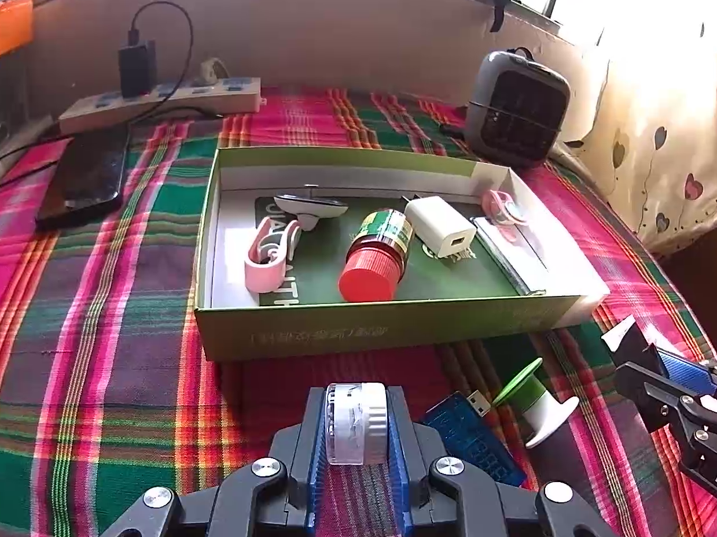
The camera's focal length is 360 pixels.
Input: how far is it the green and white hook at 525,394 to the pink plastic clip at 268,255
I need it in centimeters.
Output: About 14.5 centimeters
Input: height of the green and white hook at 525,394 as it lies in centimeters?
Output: About 3.1 centimeters
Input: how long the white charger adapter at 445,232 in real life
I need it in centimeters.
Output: About 4.8 centimeters
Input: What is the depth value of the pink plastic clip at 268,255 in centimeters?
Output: About 18.1 centimeters
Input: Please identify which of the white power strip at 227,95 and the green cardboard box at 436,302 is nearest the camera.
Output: The green cardboard box
